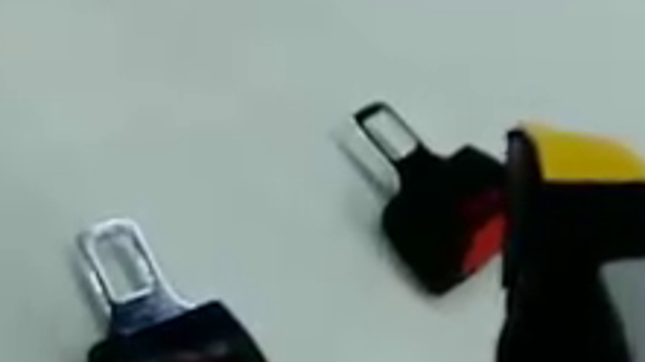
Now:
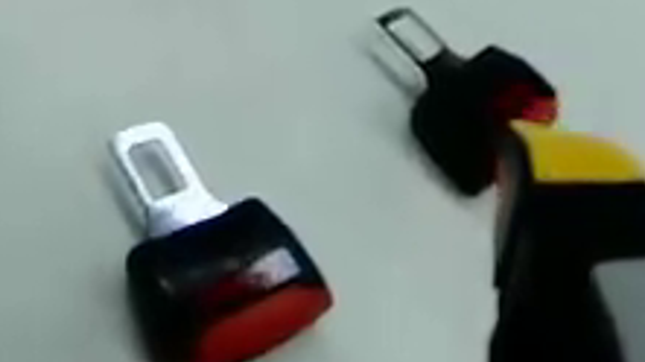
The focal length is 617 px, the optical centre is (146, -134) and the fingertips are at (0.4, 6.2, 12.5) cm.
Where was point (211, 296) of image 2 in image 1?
out of view
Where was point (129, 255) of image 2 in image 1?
[92, 349]
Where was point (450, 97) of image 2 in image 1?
[423, 201]
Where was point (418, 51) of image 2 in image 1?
[393, 148]
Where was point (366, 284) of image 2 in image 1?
out of view
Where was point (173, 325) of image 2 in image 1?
out of view
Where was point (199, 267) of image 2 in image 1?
out of view
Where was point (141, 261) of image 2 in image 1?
[102, 356]
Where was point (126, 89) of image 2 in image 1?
[99, 175]
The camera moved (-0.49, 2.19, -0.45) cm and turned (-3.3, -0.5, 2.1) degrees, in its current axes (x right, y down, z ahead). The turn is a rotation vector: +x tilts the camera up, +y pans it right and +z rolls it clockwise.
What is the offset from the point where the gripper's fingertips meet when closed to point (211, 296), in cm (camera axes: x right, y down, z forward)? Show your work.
In image 1: out of view, so can't triangulate
Depth ≈ 13.6 cm
Right of the camera ≈ 1.7 cm
Down from the camera ≈ 11.6 cm
Offset = (right, down, depth) − fingertips = (1.7, 11.6, 13.6) − (0.4, 6.2, 12.5) = (1.3, 5.4, 1.1) cm
If I closed now, would that point be between the fingertips? no
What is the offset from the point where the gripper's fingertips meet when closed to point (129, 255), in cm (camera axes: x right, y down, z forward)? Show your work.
In image 1: (92, 349)
Lens distortion: too large to triangulate
Depth ≈ 15.3 cm
Right of the camera ≈ -0.5 cm
Down from the camera ≈ 11.3 cm
Offset = (right, down, depth) − fingertips = (-0.5, 11.3, 15.3) − (0.4, 6.2, 12.5) = (-0.9, 5.1, 2.8) cm
If I closed now, would that point be between the fingertips? no
